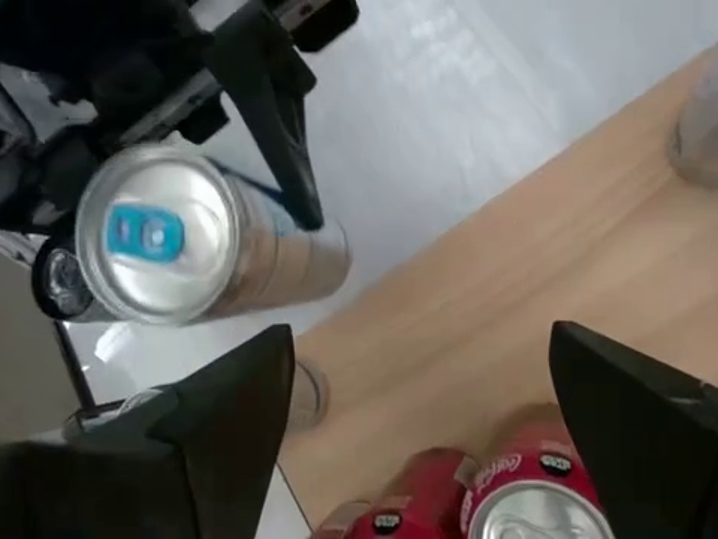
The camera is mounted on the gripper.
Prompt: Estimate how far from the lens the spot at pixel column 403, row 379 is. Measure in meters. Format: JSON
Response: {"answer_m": 0.325}

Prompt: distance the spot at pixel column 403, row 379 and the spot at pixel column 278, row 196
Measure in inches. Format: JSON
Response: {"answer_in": 6.9}

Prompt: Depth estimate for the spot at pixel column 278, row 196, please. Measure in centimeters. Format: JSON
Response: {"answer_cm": 19.7}

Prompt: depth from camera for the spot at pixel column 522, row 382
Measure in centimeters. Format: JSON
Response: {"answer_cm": 29.6}

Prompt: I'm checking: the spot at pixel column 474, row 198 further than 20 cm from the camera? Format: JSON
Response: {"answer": true}

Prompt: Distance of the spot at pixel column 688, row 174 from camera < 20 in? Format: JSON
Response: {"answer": true}

